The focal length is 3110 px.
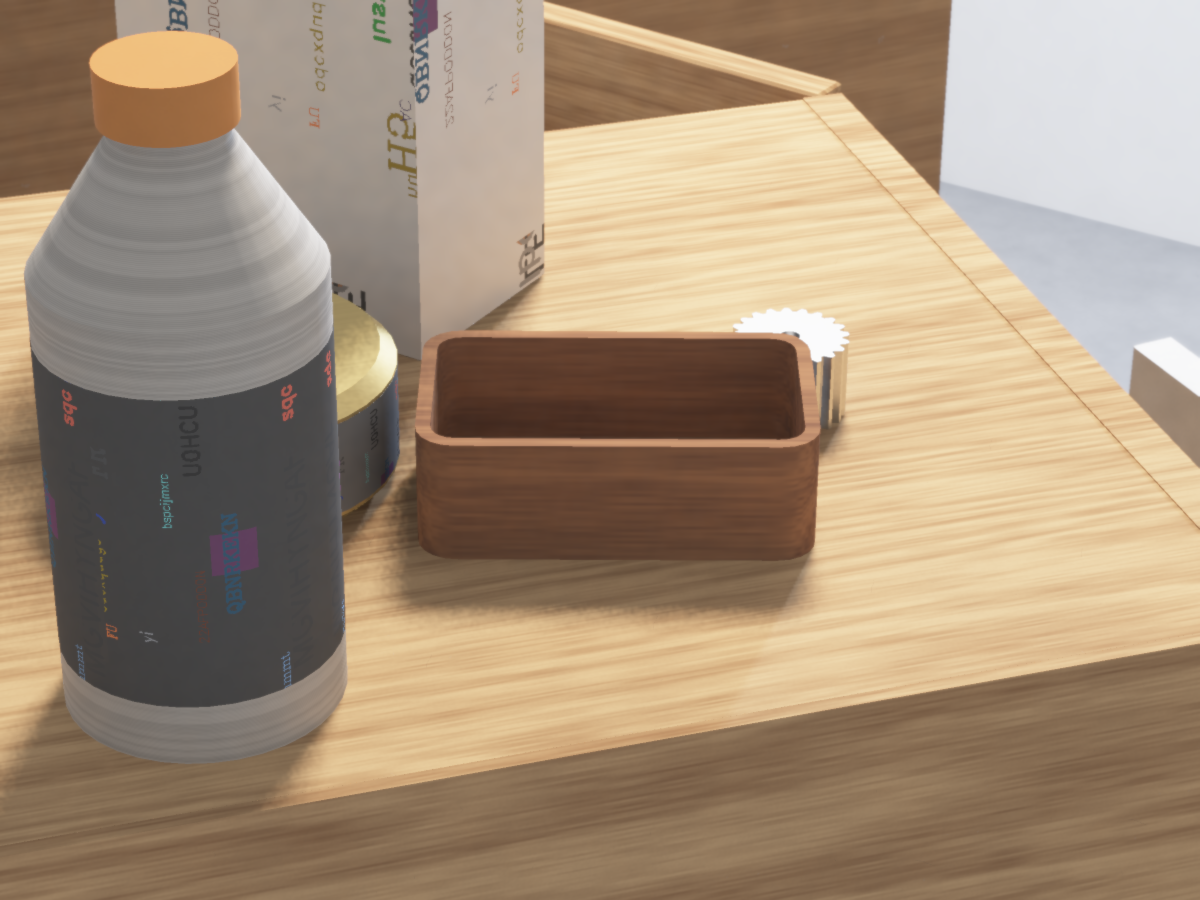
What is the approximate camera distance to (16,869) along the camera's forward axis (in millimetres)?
655

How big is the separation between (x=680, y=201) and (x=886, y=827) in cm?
26.8

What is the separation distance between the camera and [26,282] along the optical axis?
2.125ft

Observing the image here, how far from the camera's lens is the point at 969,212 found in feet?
12.68

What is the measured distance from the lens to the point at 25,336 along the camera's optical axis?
85.5 cm

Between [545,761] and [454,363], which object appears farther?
[454,363]

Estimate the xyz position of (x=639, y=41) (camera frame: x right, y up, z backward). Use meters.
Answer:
(0.013, 0.137, -1.040)

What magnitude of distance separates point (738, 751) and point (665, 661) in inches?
1.22

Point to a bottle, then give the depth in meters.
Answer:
(187, 423), 0.639 meters

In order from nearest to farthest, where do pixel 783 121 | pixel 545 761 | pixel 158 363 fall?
pixel 158 363 → pixel 545 761 → pixel 783 121

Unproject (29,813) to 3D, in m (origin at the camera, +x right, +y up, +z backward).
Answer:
(-0.122, -0.078, -0.666)

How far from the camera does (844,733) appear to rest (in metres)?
0.71

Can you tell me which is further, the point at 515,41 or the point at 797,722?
the point at 515,41

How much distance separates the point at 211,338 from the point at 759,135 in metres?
0.38

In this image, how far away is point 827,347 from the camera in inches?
31.74

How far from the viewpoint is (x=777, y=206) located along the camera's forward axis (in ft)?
3.05

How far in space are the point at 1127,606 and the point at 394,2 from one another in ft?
0.79

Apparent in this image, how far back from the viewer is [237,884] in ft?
2.21
